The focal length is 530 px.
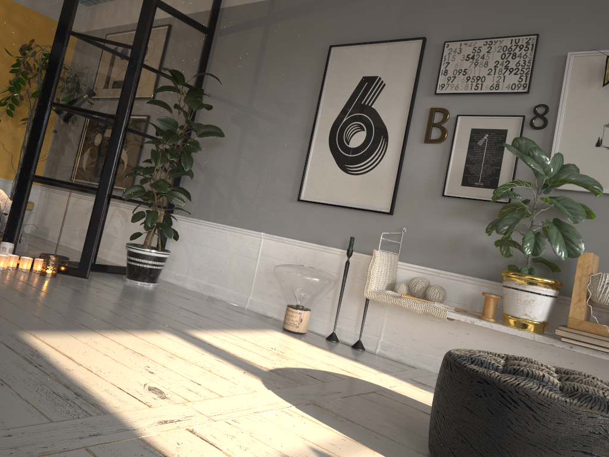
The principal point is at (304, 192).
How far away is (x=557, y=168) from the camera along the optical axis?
2.65 m

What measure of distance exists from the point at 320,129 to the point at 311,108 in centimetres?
24

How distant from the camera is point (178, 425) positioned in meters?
1.54

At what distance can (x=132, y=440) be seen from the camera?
1390mm

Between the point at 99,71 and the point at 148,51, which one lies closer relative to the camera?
the point at 99,71

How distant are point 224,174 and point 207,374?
263 centimetres

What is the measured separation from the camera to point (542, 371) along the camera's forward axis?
67.9 inches

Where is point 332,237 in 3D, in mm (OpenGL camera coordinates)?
(198, -318, -3758)

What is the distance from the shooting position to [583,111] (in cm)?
289

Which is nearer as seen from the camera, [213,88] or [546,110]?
[546,110]

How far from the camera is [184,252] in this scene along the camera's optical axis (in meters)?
4.69

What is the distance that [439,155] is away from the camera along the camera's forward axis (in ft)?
11.1

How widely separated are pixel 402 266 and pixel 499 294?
2.04 feet

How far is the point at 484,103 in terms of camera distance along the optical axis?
10.7 ft

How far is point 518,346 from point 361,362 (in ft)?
2.81

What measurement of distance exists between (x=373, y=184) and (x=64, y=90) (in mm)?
2388

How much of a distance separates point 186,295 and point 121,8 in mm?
2253

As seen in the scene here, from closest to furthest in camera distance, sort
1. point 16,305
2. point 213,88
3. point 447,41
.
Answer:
point 16,305 < point 447,41 < point 213,88

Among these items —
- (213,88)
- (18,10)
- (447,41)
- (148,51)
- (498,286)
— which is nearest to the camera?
(498,286)

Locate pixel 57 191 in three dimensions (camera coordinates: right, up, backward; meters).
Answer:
(-1.81, 0.01, -3.86)

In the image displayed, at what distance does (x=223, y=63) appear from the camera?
16.0 feet

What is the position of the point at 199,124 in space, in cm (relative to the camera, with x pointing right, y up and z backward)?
(-77, 50, -388)
